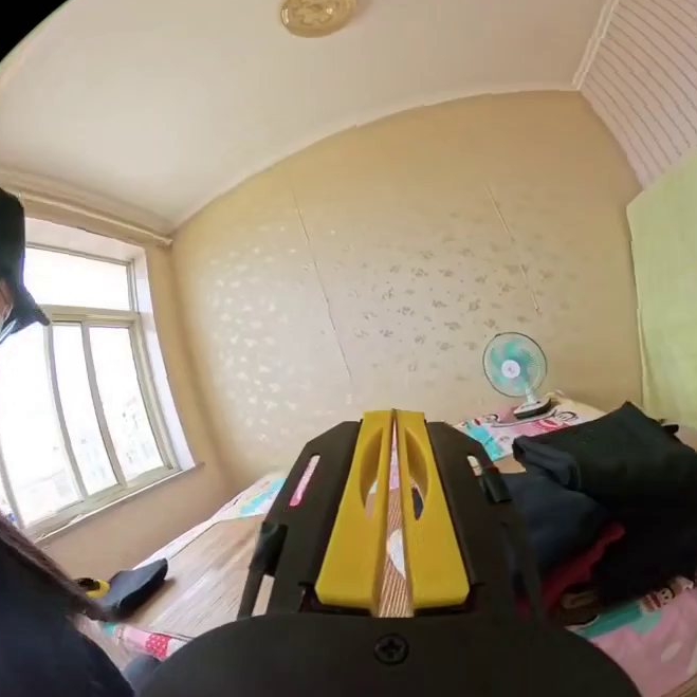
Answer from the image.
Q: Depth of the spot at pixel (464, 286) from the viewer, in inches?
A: 66.4in
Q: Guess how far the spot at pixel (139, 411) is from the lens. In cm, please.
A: 191.4cm
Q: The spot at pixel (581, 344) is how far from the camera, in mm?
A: 1478mm
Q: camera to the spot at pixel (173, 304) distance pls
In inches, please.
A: 91.3in
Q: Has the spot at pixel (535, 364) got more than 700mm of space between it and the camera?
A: yes
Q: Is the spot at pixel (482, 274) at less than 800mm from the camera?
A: no
